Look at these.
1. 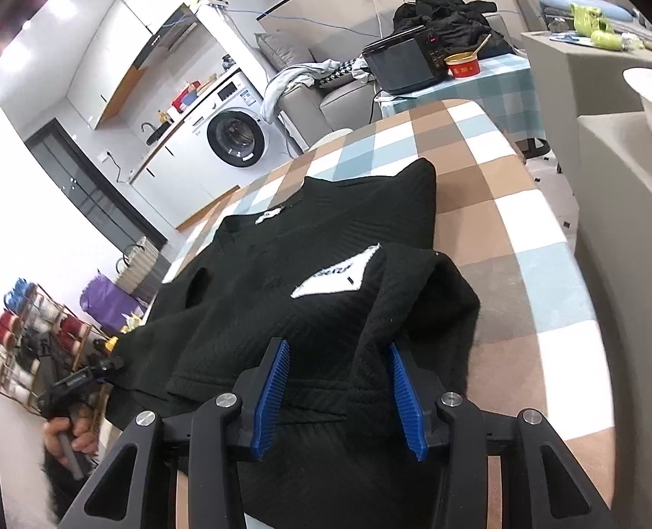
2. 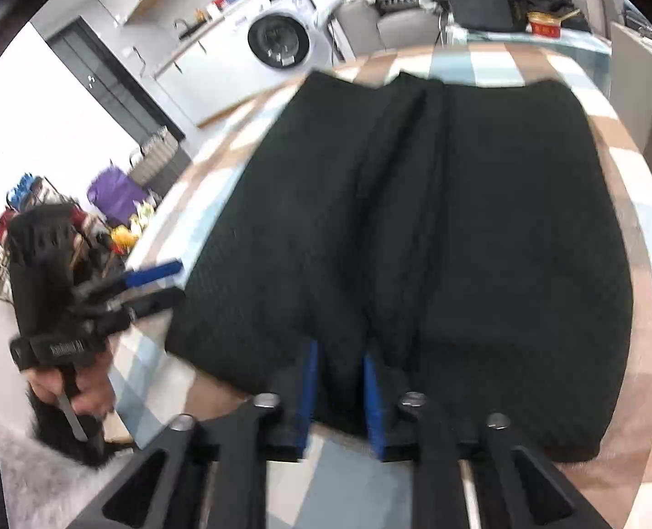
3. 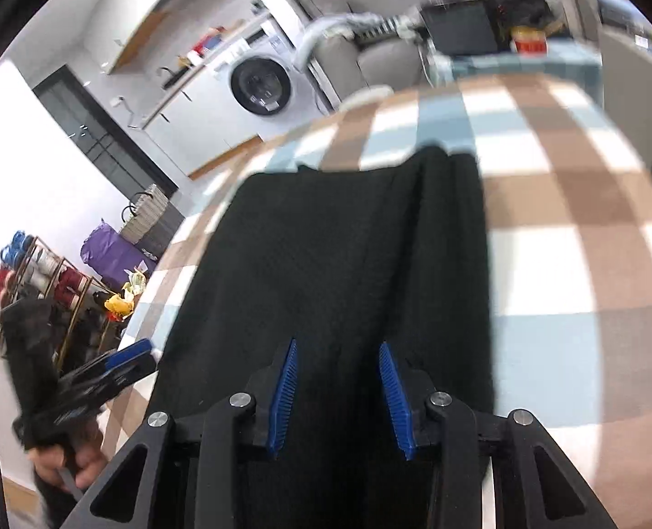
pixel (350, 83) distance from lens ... 57.1 in
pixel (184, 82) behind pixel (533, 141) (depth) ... 67.8 in
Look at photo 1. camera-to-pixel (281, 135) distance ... 78.8 in
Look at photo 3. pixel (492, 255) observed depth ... 6.9 in
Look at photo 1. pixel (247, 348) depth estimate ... 6.9 in
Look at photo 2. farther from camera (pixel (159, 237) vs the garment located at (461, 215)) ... Pixel (159, 237)
